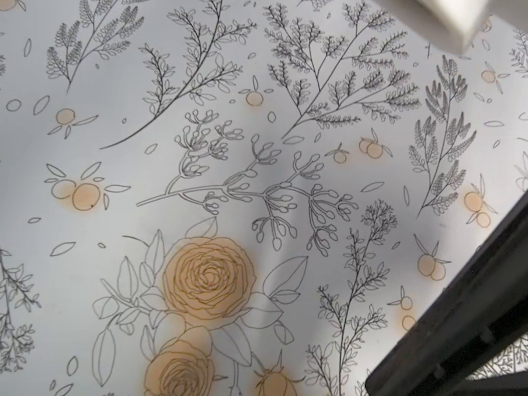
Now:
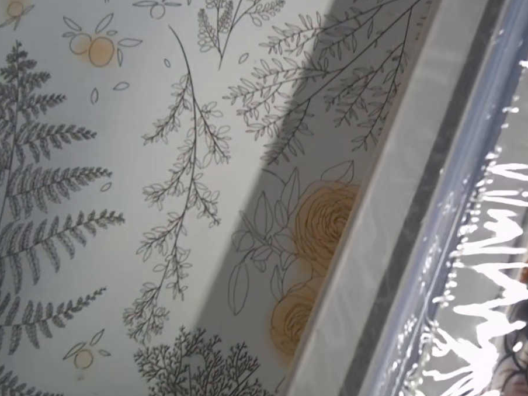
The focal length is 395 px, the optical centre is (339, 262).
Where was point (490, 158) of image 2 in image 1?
out of view
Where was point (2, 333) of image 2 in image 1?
out of view
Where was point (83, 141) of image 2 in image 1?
out of view
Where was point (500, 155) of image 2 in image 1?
out of view
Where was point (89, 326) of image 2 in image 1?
out of view
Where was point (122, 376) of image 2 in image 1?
out of view
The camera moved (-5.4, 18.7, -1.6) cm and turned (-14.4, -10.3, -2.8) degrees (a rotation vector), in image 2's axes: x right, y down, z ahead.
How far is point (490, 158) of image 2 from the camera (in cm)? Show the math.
Same point in image 1: out of view, so can't triangulate
Depth ≈ 10.8 cm
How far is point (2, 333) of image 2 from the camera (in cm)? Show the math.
Same point in image 1: out of view, so can't triangulate
Depth ≈ 16.3 cm
